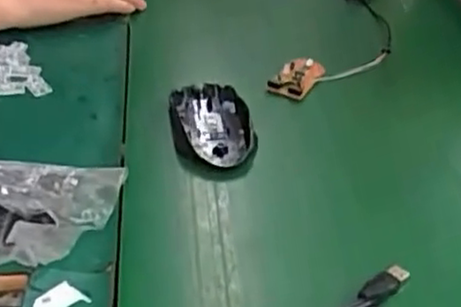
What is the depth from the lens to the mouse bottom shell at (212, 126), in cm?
58.5
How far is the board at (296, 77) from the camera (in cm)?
66.3
